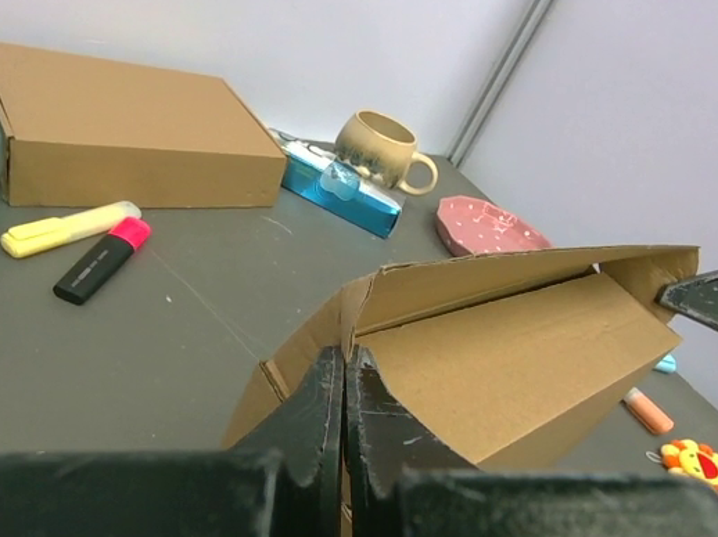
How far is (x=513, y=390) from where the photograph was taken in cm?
20.5

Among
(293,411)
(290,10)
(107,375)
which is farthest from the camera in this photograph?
(290,10)

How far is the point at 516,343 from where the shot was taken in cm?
23.0

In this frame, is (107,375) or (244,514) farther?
(107,375)

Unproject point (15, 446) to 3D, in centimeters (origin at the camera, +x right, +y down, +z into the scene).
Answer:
(-19.4, 10.0, 29.3)

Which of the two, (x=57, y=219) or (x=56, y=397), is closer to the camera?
(x=56, y=397)

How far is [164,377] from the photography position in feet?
1.22

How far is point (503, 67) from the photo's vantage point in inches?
36.29

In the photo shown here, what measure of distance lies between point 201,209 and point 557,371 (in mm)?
413

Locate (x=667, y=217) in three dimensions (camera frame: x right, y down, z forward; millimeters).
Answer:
(416, -68, 741)

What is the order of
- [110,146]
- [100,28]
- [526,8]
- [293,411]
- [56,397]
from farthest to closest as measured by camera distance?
[526,8] → [100,28] → [110,146] → [56,397] → [293,411]

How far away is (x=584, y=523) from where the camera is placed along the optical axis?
3.1 centimetres

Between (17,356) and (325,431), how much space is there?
32.9 cm

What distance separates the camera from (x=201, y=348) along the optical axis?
40.5cm

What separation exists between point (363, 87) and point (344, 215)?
0.27 meters

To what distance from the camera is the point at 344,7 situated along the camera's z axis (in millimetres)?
719

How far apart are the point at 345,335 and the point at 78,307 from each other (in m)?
0.32

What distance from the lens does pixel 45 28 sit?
55.4cm

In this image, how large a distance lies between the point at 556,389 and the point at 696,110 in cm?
65.8

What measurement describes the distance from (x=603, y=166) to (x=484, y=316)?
67.3 cm

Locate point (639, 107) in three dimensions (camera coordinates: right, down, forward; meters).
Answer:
(0.390, -0.224, 0.768)

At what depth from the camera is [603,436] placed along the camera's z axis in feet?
1.69
